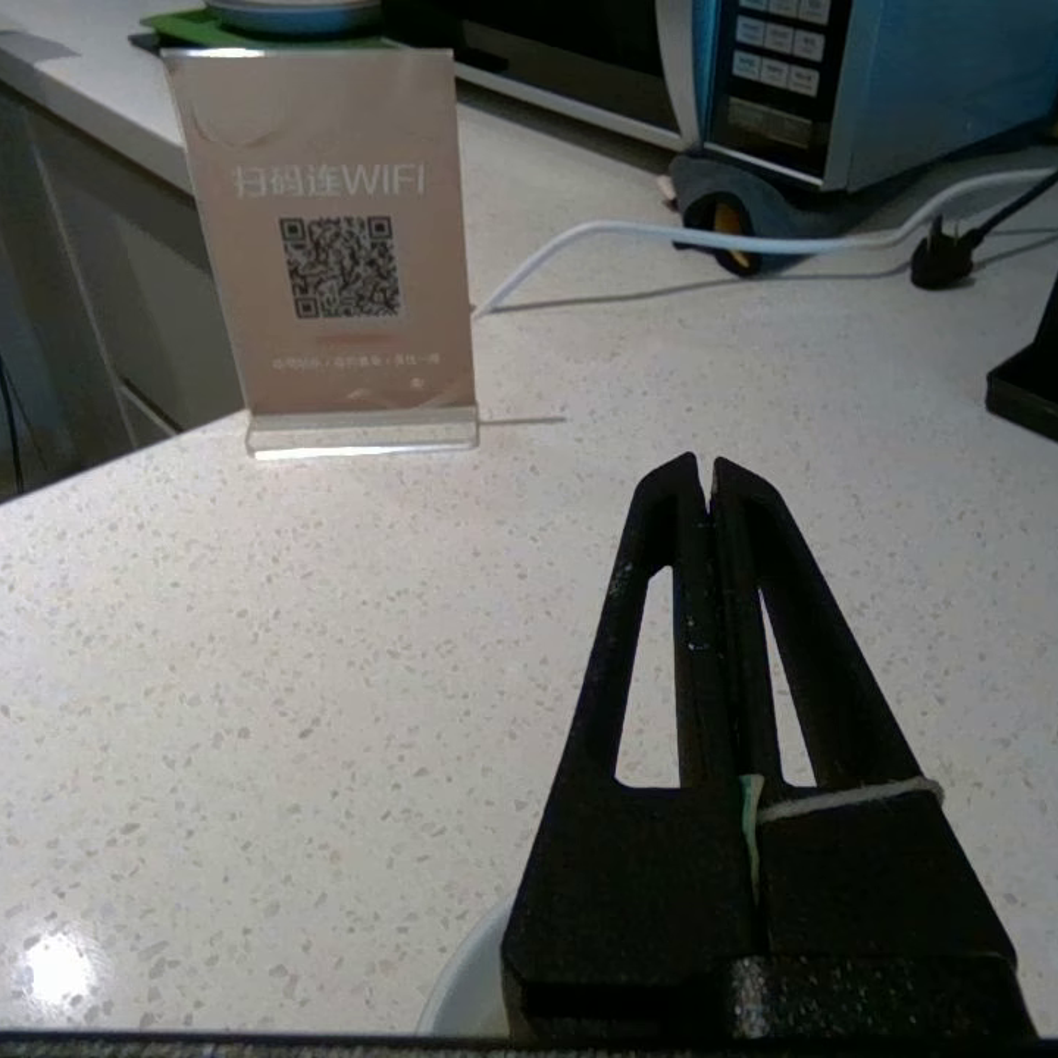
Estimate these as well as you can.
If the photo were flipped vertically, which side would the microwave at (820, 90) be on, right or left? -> Right.
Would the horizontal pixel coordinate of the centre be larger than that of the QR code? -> Yes.
